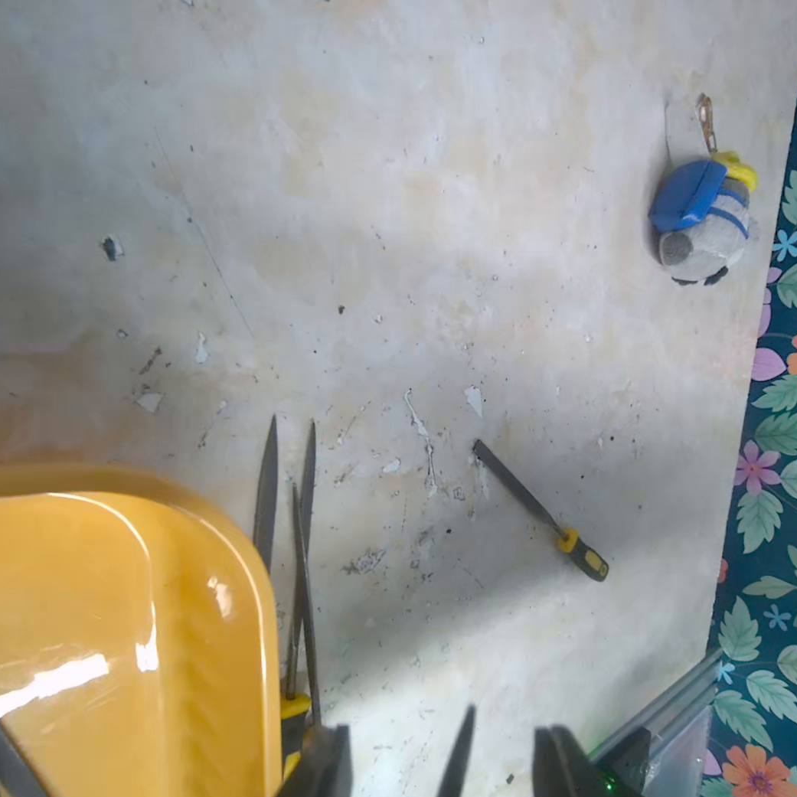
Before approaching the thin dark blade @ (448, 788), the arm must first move 0 cm left and 24 cm down.
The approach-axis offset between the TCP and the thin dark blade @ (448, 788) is 14 cm.
